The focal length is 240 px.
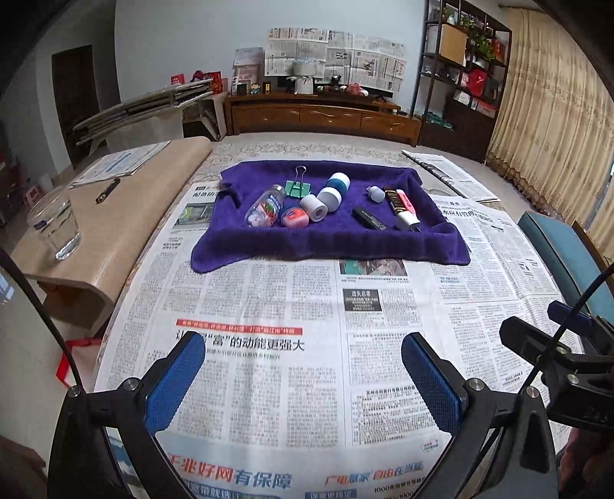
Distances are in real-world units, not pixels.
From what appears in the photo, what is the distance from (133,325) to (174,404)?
20.5 cm

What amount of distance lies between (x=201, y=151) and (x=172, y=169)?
0.13 m

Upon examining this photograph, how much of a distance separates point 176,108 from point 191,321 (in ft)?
4.17

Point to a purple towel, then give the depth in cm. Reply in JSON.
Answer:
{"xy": [330, 246], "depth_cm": 28.3}

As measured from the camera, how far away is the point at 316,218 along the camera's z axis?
0.33 meters

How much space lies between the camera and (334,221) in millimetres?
340

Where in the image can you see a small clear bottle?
[265,205]

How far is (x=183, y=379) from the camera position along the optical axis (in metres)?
0.08

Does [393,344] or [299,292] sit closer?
[393,344]

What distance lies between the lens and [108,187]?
1.067 feet

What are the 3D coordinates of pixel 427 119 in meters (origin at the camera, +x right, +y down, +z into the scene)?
(1.270, -1.511, 1.820)

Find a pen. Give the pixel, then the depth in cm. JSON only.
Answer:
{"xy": [108, 191], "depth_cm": 32.1}

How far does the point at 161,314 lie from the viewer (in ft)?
0.75

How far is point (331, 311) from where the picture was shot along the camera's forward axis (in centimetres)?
24.5

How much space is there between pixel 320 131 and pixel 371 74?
77.9cm

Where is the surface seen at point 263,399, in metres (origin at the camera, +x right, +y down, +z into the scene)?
(-0.034, 0.115, 0.181)

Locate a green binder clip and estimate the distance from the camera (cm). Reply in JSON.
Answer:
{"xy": [298, 187], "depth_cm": 37.3}

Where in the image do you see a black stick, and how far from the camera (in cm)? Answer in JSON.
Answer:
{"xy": [369, 219], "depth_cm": 33.0}

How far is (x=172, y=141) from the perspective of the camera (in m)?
0.50

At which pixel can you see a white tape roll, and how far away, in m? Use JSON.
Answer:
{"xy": [314, 207], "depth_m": 0.320}

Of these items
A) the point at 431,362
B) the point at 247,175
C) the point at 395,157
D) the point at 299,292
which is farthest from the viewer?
the point at 395,157

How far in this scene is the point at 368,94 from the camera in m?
1.64

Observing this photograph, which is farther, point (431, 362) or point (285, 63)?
point (285, 63)
